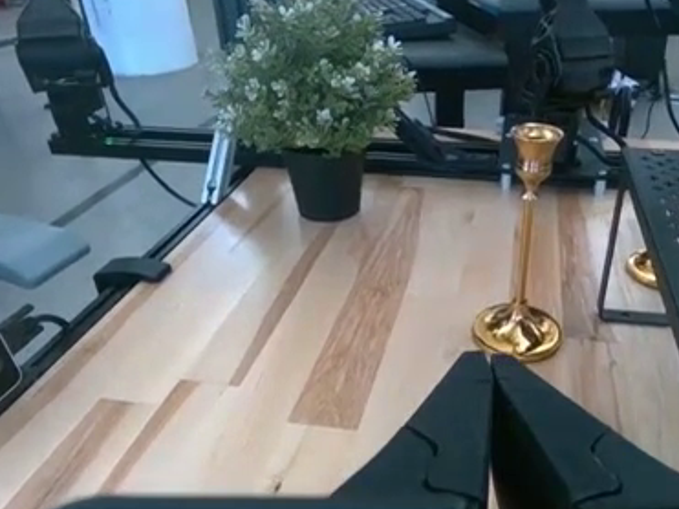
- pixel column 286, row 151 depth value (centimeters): 60.0
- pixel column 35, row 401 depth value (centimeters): 43.1
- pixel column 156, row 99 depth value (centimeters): 355.3
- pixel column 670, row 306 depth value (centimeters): 24.3
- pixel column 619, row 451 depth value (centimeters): 6.2
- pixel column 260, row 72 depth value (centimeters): 52.3
